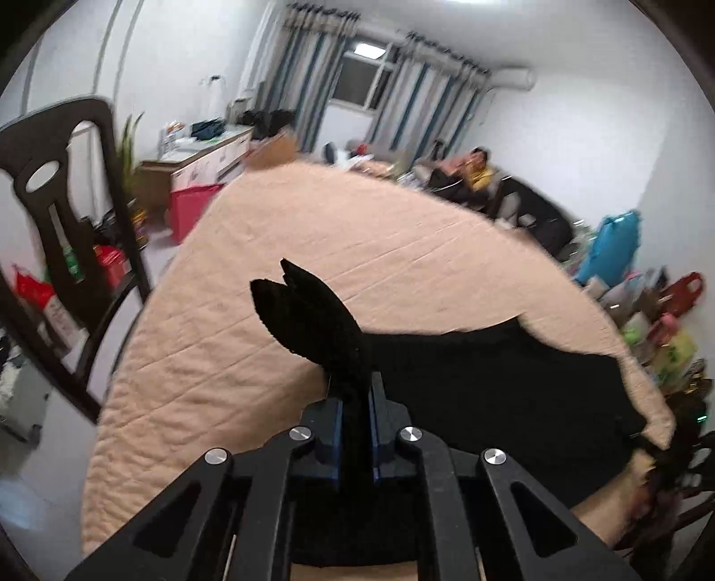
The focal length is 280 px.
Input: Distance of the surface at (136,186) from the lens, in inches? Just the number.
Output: 45.5
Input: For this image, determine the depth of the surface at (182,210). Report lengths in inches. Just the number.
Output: 50.7
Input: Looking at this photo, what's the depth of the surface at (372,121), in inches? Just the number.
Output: 136.3
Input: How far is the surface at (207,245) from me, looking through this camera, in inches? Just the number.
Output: 9.7
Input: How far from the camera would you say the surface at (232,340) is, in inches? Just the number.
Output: 7.2
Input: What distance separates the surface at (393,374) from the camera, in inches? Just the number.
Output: 8.0
